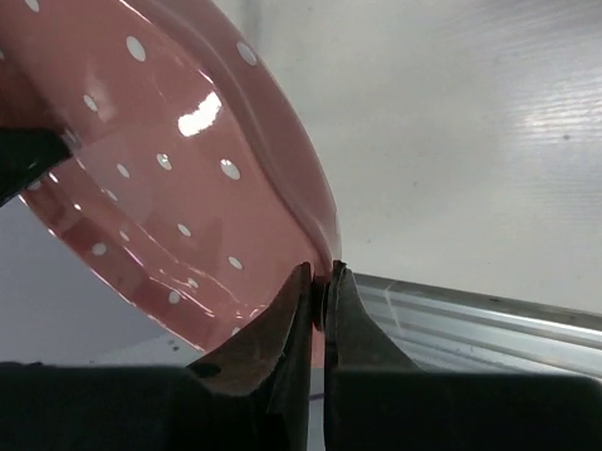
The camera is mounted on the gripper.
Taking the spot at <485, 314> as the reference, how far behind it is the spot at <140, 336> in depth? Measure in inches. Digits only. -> 18.2
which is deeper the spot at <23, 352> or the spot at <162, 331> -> spot at <162, 331>
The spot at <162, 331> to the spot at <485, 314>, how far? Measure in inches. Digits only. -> 25.5
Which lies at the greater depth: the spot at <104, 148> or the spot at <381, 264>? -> spot at <381, 264>
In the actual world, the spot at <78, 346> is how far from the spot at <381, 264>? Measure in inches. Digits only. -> 22.5
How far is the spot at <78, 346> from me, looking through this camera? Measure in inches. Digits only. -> 33.2
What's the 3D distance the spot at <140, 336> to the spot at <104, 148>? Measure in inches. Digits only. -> 30.1
